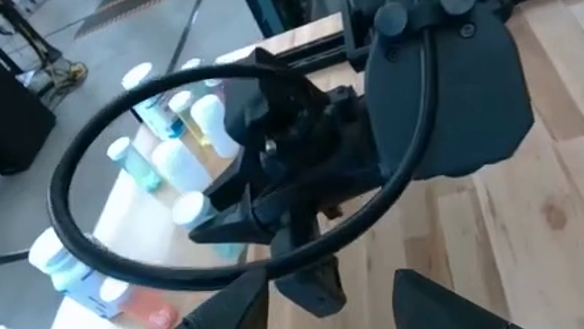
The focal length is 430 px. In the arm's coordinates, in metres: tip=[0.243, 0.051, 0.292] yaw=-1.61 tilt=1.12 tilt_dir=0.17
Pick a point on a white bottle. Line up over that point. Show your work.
White bottle: pixel (182, 170)
Where the gripper would land: below the image
Error right in the image ≈ -0.182 m
Error up in the image ≈ 0.239 m
Image right, in the arm's axes = (cos(yaw), sin(yaw)) = (cos(-1.61), sin(-1.61)) = (-0.039, -0.999)
Image up, in the arm's axes = (-sin(yaw), cos(yaw)) = (0.999, -0.039)
Move = error right × image right + error up × image up = -0.182 × (-0.039, -0.999) + 0.239 × (0.999, -0.039) = (0.246, 0.172) m
Target = tip + move = (0.243, 0.051) + (0.246, 0.172) = (0.489, 0.223) m
Distance to move = √(0.246² + 0.172²) = 0.300 m
Lined up to begin with (within 0.02 m)? 0.300 ≥ 0.02, so no
